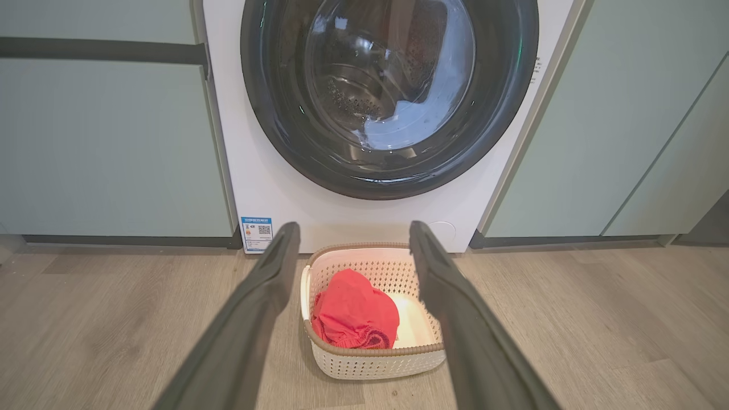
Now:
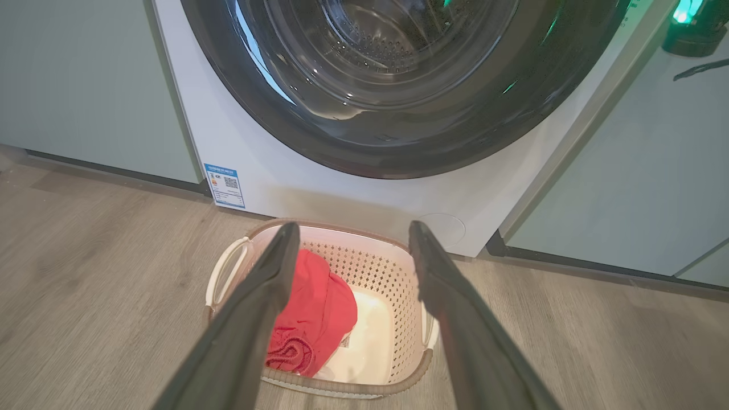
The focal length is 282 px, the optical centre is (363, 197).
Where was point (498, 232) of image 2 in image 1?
[477, 229]
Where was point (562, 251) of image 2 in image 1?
[524, 233]
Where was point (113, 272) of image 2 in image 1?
[170, 331]
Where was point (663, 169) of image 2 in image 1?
[573, 163]
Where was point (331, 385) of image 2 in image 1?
[416, 348]
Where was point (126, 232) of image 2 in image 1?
[166, 294]
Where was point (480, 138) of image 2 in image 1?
[463, 162]
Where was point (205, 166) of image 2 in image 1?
[241, 219]
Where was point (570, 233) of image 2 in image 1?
[527, 218]
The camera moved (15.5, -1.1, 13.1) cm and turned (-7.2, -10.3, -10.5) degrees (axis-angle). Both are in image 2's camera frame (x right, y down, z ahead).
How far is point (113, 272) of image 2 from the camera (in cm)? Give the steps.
In image 1: (170, 331)
Lens distortion: too large to triangulate
Estimated depth ≈ 51.7 cm
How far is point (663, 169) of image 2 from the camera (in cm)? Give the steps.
In image 1: (573, 163)
Lens distortion: too large to triangulate
Estimated depth ≈ 41.5 cm
